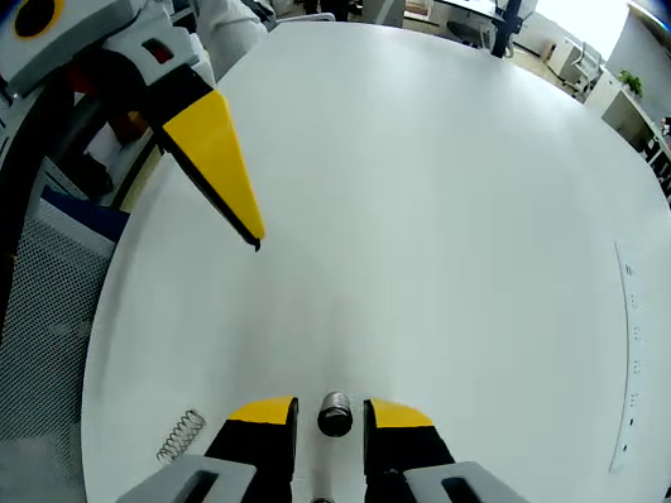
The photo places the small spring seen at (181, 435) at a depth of 0.130m.
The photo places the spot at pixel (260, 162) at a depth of 0.224m.
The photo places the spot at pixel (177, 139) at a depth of 0.062m.
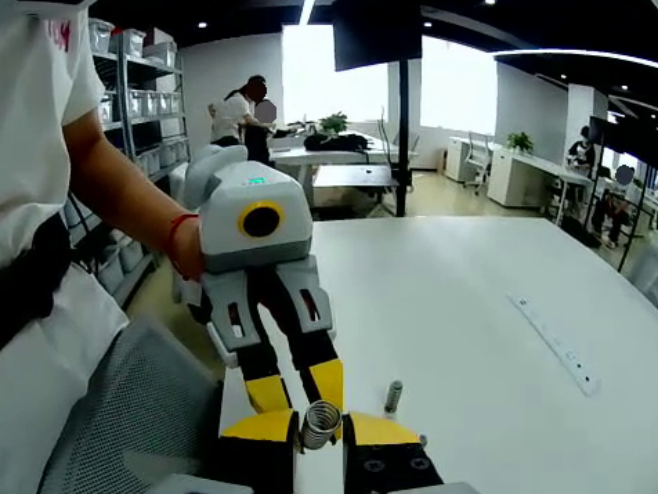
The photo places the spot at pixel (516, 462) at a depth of 0.239m.
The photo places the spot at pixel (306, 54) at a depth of 3.768m.
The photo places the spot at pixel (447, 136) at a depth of 4.591m.
